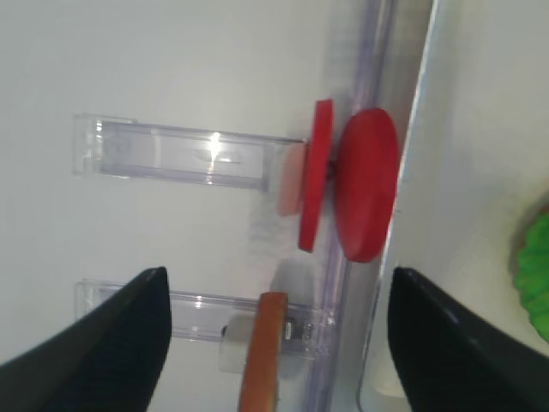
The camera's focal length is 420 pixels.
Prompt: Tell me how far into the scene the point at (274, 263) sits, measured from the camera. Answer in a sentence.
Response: The camera is separated from the point at (274, 263) by 28.5 cm.

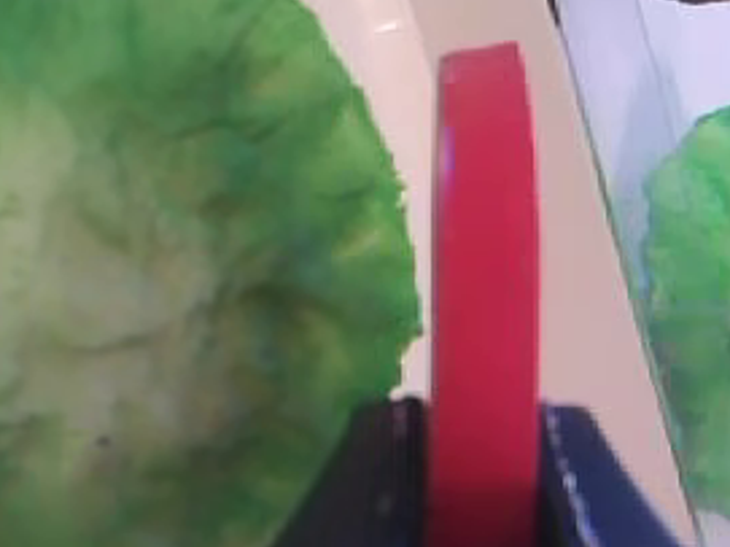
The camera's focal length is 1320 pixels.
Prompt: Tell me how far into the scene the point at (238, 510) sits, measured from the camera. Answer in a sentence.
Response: The camera is separated from the point at (238, 510) by 18.1 cm.

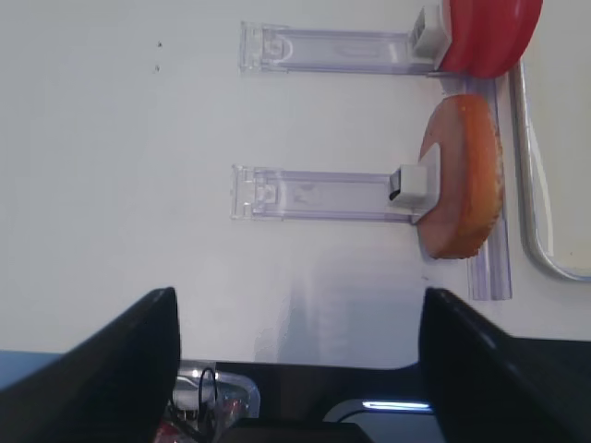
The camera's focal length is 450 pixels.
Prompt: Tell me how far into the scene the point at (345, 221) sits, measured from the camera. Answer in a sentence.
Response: The camera is separated from the point at (345, 221) by 31.1 cm.

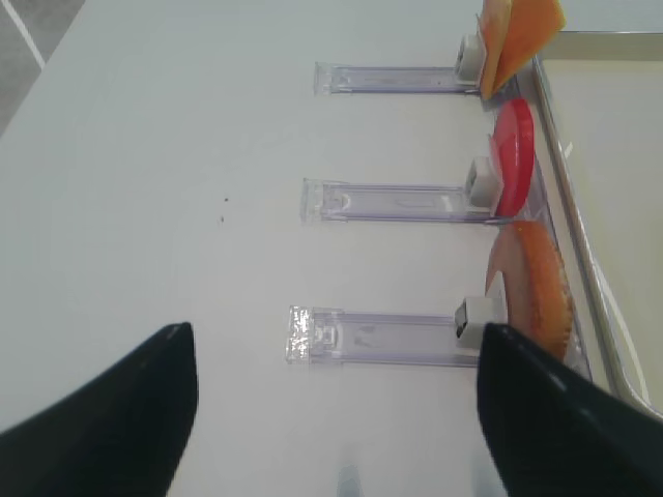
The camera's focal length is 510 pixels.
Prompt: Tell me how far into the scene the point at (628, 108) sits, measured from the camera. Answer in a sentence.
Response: The camera is separated from the point at (628, 108) by 44.4 cm.

